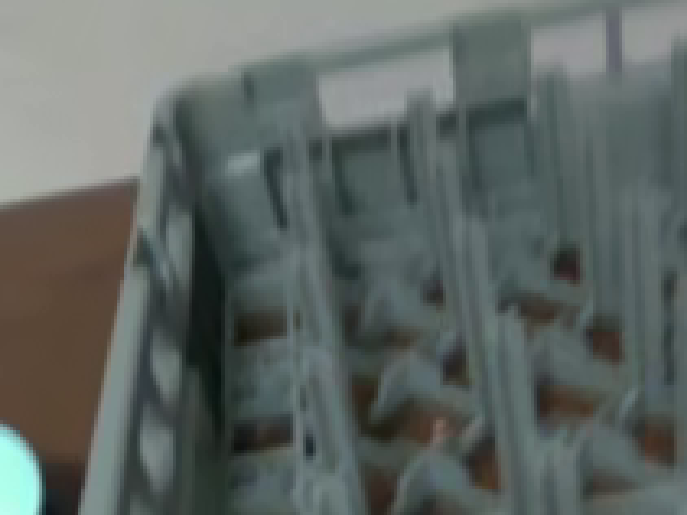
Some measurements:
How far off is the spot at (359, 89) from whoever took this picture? 50.1 cm
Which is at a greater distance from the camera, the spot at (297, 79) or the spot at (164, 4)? The spot at (164, 4)
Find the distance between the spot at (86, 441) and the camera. 42.8 cm
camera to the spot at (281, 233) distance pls 51.1 cm
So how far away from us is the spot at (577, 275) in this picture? 45.9 cm
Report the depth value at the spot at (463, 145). 50.1 cm
